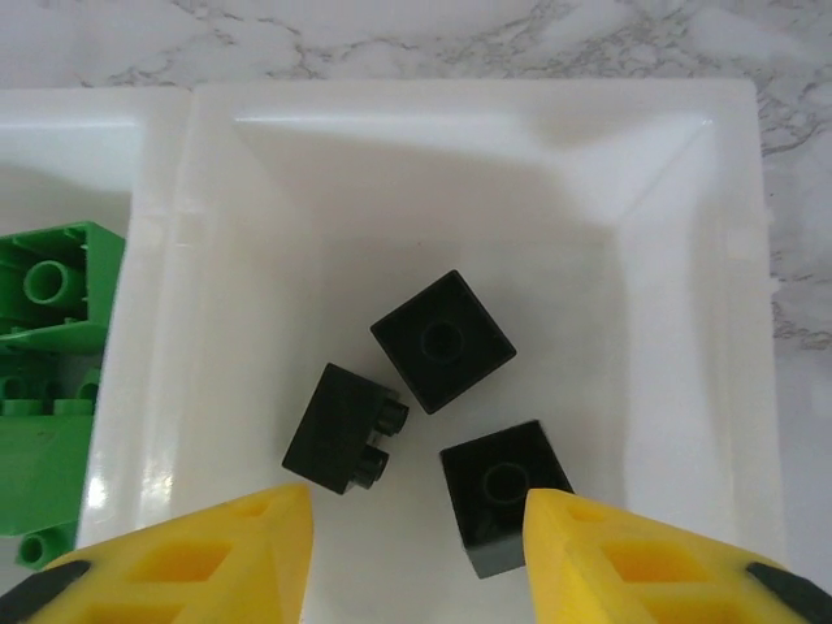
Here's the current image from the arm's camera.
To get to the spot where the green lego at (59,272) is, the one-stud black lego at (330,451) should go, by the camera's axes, 0.08 metres to the left, 0.05 metres up and 0.01 metres forward.
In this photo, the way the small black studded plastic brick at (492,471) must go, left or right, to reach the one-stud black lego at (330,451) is left.
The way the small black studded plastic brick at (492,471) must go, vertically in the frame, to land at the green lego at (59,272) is up.
